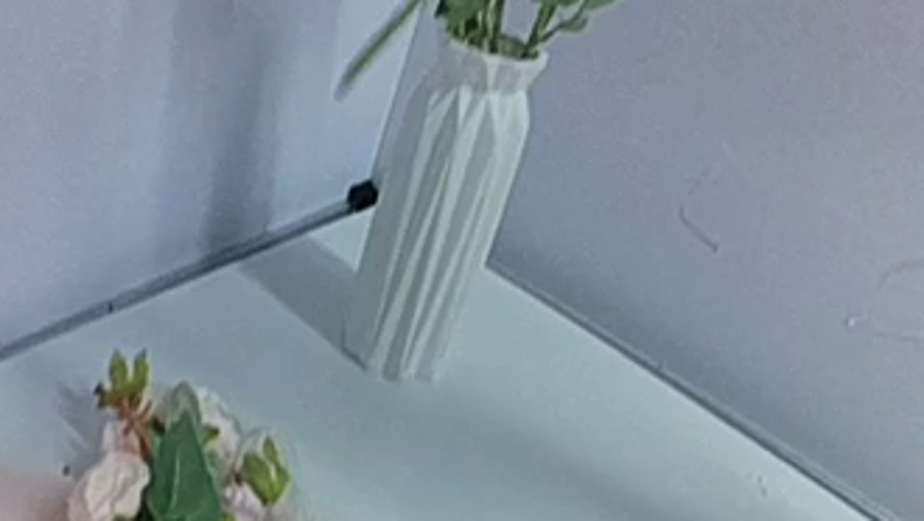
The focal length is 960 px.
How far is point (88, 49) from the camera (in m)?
0.517
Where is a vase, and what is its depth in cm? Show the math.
Position in the image: (452, 149)
Opposite edges: (379, 189), (496, 228)
Size in the image = √((496 - 379)² + (228 - 189)²) = 123 px
Physical size ≈ 7.8 cm
Distance = focal length · physical size / size in the image = 960 · 7.8 / 123 = 60.9 cm
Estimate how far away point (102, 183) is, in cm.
59.2
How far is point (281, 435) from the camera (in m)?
0.584
